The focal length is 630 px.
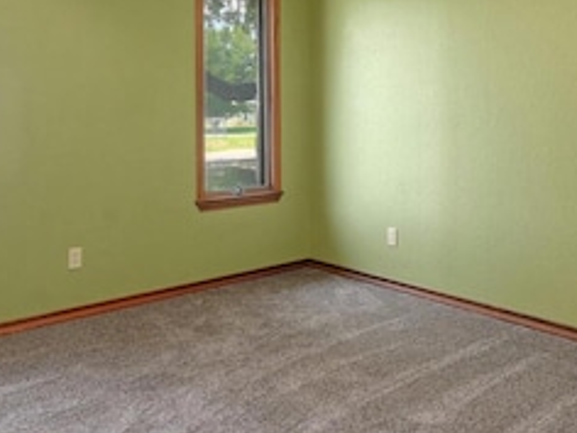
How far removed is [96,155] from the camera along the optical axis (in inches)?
147

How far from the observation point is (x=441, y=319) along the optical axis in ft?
11.7

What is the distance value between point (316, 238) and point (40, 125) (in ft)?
7.01

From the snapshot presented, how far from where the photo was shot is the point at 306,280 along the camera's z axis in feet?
14.5

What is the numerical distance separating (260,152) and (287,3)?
3.64ft

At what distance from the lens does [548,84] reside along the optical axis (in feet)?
10.3

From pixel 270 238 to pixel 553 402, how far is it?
2.40 m

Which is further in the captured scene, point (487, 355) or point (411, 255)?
point (411, 255)

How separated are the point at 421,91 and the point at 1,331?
106 inches

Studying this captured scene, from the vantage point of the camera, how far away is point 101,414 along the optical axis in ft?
8.55

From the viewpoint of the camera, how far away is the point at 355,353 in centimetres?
313

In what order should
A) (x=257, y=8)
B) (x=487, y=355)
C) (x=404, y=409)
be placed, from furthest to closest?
(x=257, y=8), (x=487, y=355), (x=404, y=409)

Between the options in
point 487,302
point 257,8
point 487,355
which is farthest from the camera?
point 257,8

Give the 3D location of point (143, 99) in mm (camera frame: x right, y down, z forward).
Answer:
(-885, -749, 3862)

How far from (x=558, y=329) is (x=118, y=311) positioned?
2437 millimetres

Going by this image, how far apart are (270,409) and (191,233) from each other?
5.90 ft

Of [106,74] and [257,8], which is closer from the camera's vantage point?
[106,74]

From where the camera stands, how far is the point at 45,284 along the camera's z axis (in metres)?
3.64

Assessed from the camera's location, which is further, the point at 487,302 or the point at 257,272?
the point at 257,272

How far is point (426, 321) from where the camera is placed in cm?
354

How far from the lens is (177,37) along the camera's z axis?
155 inches

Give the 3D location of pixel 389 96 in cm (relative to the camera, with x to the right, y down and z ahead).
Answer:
(68, -81, 401)

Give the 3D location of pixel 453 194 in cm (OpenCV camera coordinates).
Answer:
(100, -15, 372)
